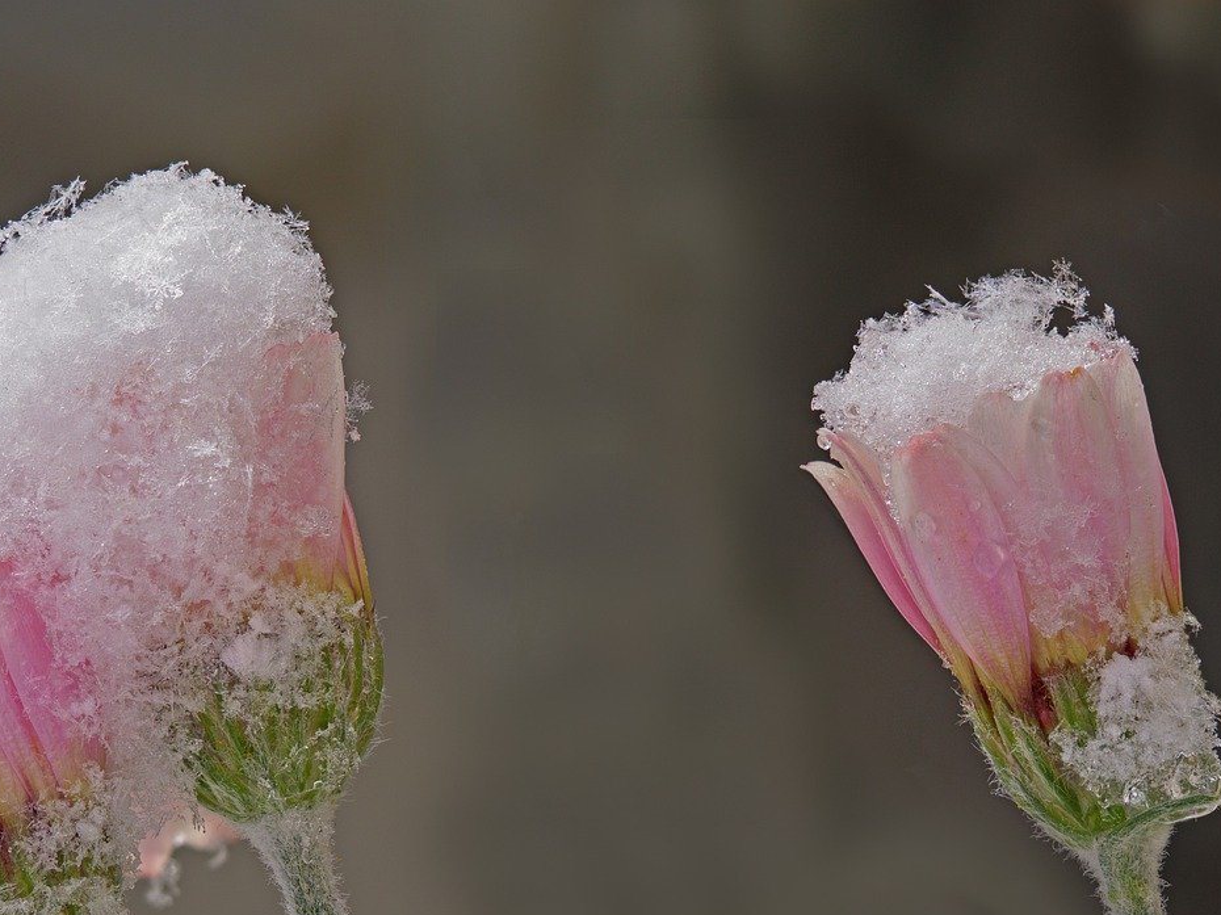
the depth at the white snow patch @ (963, 356)? No need to be exact. Don't use digits. -> seven centimetres
From where this photo was taken, how far away is the pink flower bud @ (1019, 528)? No need to be exact. Don't use digits. -> seven centimetres
What is the distance between the camera and the pink petal @ (964, 554)? No need to be exact. Don't use digits. -> seven centimetres
How far does the camera sit from the snow-covered flower bud @ (1033, 546)? No need to be exact. Don't use digits. -> seven centimetres
